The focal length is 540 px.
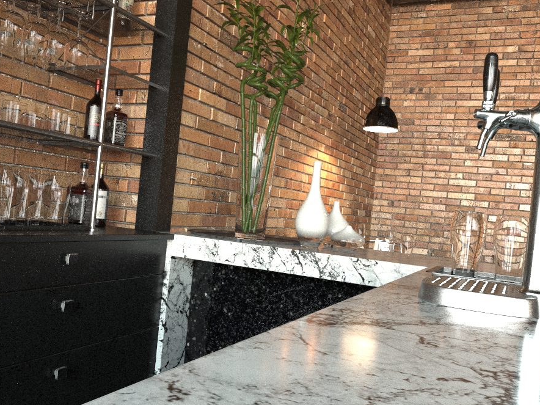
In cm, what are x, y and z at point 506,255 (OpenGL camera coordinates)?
(71, -16, -164)

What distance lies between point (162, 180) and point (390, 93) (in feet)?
14.4

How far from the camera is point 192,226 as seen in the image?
2.84m

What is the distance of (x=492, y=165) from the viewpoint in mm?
5829

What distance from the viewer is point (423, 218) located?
240 inches

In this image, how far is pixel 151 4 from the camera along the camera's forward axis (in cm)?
261

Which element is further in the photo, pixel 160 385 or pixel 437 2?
pixel 437 2

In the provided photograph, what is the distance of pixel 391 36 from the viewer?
6.34 metres

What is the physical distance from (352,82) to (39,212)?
369 centimetres

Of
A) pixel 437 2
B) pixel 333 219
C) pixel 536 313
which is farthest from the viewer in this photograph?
pixel 437 2

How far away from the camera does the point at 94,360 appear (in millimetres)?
2101

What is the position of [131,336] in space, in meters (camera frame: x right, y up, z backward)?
(-0.59, -0.57, -2.30)

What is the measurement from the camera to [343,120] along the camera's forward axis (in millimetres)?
5073

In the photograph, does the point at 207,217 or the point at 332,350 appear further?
the point at 207,217

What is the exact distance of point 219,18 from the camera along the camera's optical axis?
2.90m

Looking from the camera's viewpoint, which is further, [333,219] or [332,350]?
[333,219]

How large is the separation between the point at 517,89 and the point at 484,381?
5.87 meters

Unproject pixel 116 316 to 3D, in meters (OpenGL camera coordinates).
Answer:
(-0.63, -0.47, -2.20)

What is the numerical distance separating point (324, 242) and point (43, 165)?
1.34 meters

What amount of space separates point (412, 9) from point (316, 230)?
4693mm

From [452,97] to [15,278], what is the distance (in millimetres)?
5333

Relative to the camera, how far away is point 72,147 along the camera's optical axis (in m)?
2.54

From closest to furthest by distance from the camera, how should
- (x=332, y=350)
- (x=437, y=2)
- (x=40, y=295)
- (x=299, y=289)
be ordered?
1. (x=332, y=350)
2. (x=40, y=295)
3. (x=299, y=289)
4. (x=437, y=2)
